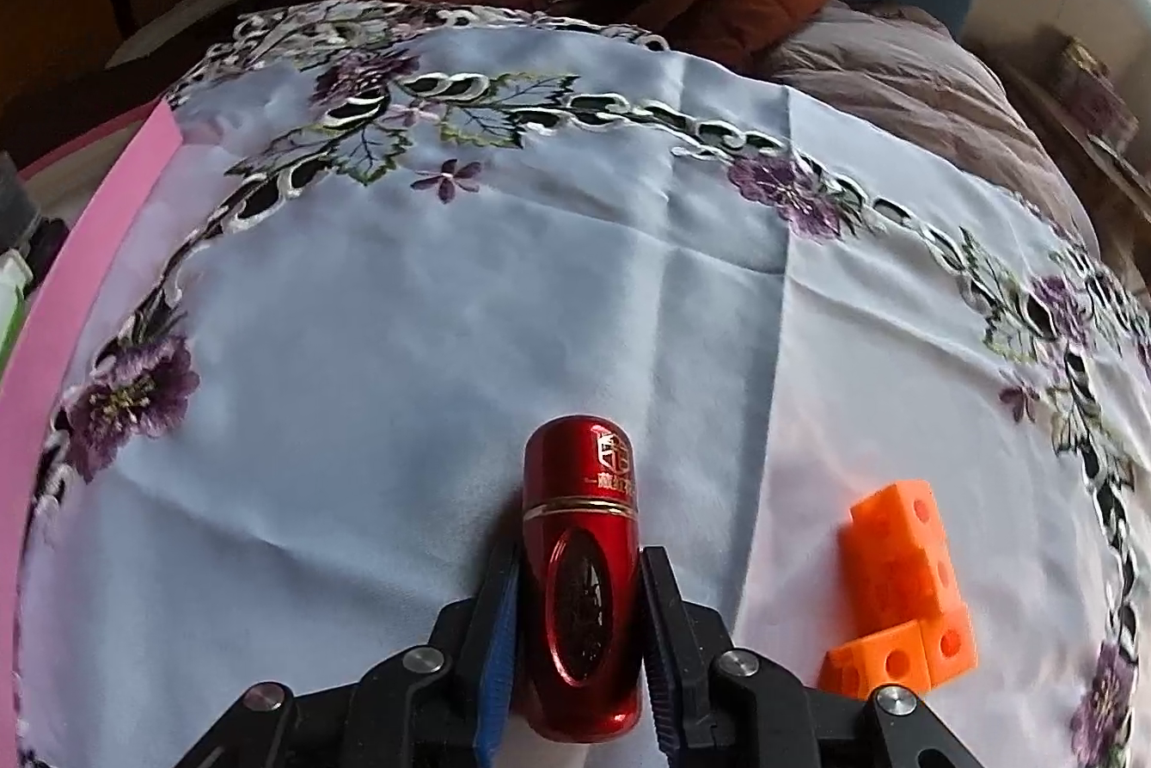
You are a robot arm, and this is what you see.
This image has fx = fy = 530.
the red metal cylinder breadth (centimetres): 2.3
